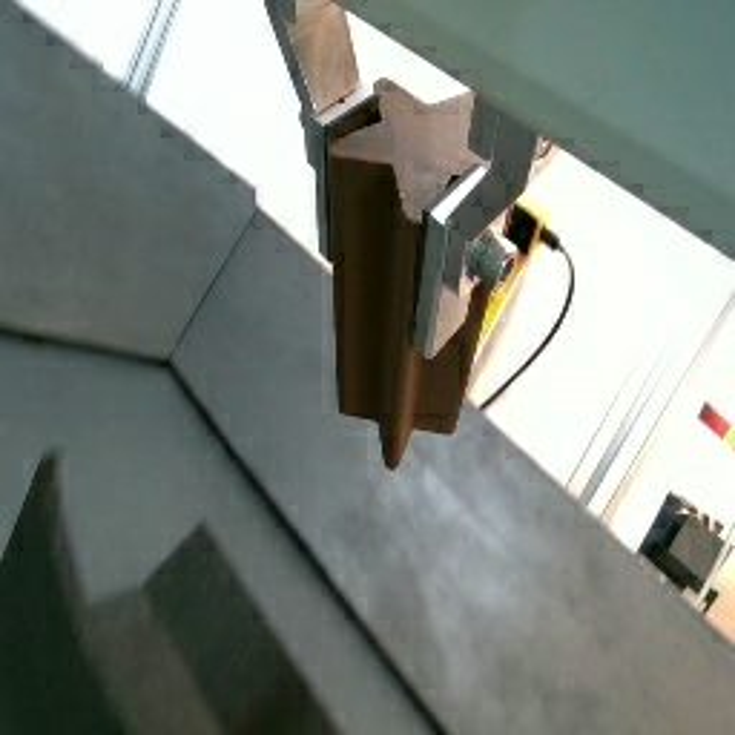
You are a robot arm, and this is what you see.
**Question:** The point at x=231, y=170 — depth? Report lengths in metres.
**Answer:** 0.572 m

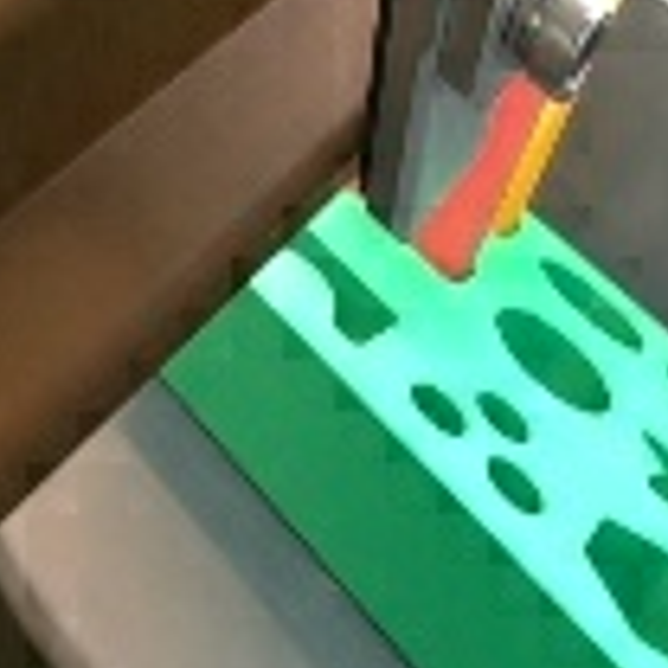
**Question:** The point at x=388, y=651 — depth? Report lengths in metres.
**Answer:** 0.348 m

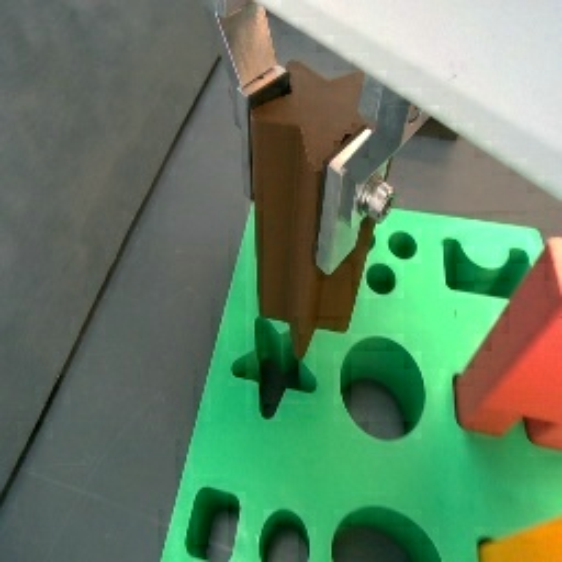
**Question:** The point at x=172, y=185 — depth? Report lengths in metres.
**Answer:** 0.389 m

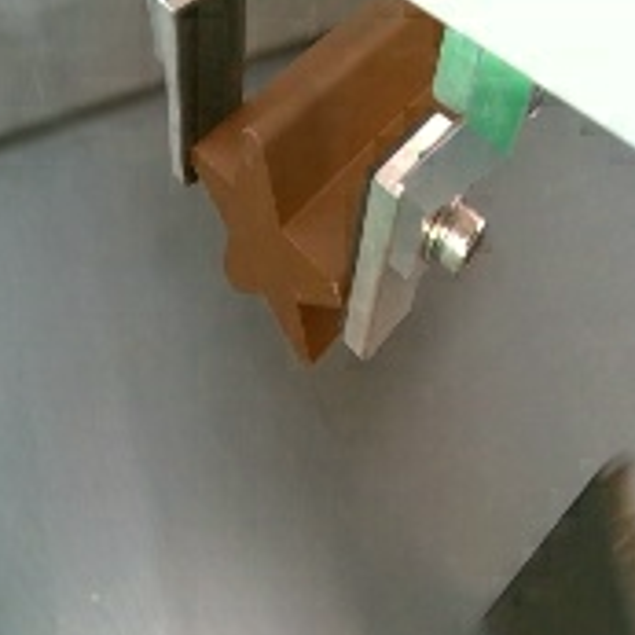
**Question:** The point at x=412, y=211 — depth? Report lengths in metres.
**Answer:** 0.107 m

